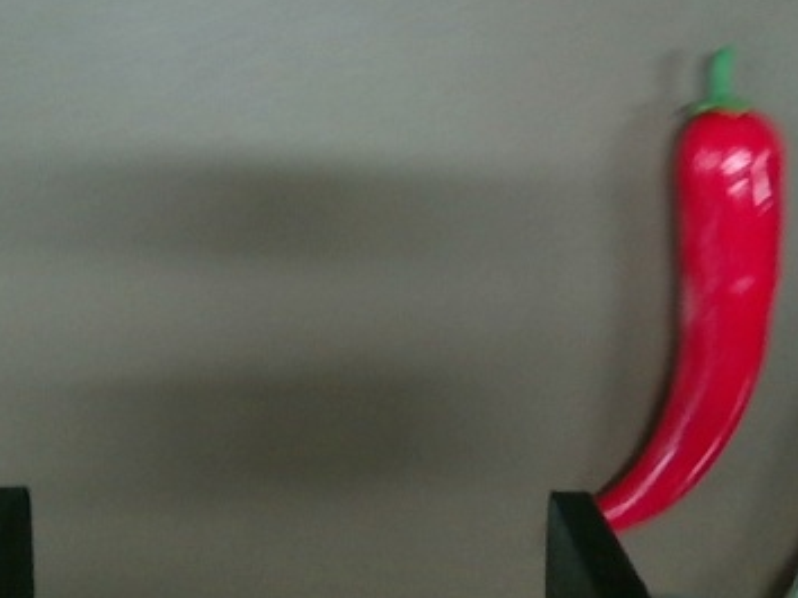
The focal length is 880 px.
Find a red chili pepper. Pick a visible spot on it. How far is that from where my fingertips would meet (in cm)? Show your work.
Where the fingertips would meet: at (292, 507), depth: about 16.4 cm
Red chili pepper: at (729, 150), depth: about 26.7 cm
Ahead = object depth - fingertip depth = 26.7 - 16.4 = 10.3 cm
Right of the fingertips: about 12.7 cm
Down from the fingertips: about -7.0 cm
Total distance = sqrt(ahead^2 + right^2 + down^2) = sqrt(10.3^2 + 12.7^2 + (-7.0)^2) = 17.8 cm
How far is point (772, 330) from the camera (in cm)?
30.1
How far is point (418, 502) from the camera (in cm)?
29.6
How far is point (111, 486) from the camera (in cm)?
28.6
